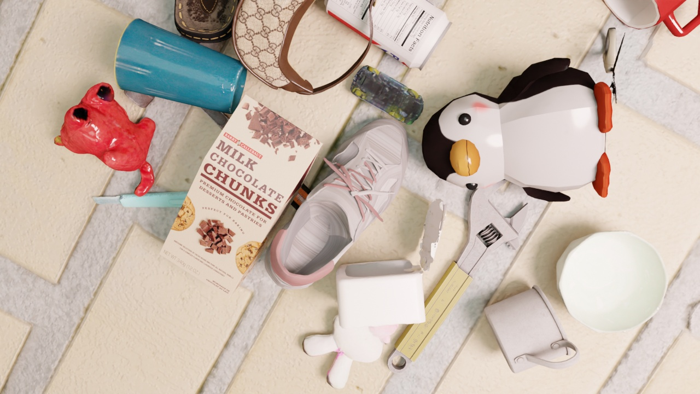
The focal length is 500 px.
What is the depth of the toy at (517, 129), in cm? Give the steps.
Edge pixels: (423, 129), (611, 129)
Physical span ≈ 20.8 cm
Span in pixels = 611 - 423 = 188 px
Distance from the camera = focal length * physical span / span in pixels = 500 * 20.8 / 188 = 55.3 cm
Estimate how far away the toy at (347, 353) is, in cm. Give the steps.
Edge pixels: (328, 383), (398, 325)
Physical span ≈ 11.1 cm
Span in pixels = sqrt((398 - 328)^2 + (383 - 325)^2) = 91 px
Distance from the camera = focal length * physical span / span in pixels = 500 * 11.1 / 91 = 61.0 cm
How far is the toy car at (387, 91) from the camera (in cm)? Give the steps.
Edge pixels: (354, 76), (420, 113)
Physical span ≈ 9.0 cm
Span in pixels = sqrt((420 - 354)^2 + (113 - 76)^2) = 76 px
Distance from the camera = focal length * physical span / span in pixels = 500 * 9.0 / 76 = 59.2 cm
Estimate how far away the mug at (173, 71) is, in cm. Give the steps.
Edge pixels: (116, 49), (246, 80)
Physical span ≈ 14.4 cm
Span in pixels = sqrt((246 - 116)^2 + (80 - 49)^2) = 134 px
Distance from the camera = focal length * physical span / span in pixels = 500 * 14.4 / 134 = 53.7 cm
